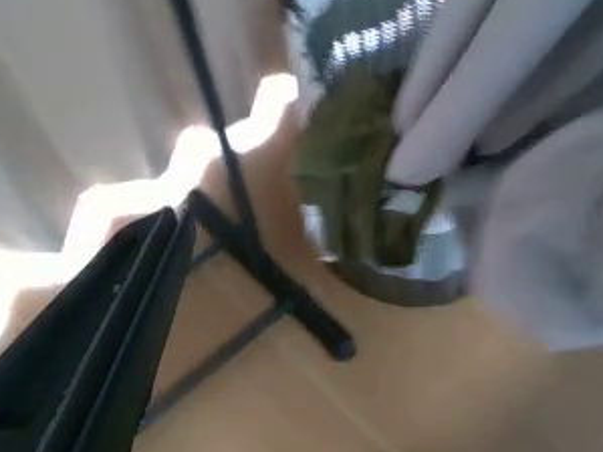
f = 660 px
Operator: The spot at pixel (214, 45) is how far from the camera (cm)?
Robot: 109.4 centimeters
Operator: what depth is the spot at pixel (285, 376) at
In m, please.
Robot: 0.984 meters
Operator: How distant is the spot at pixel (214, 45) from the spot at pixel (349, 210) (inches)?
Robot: 23.5 inches
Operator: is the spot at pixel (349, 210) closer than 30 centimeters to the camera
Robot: no
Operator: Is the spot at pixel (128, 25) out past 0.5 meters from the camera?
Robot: yes
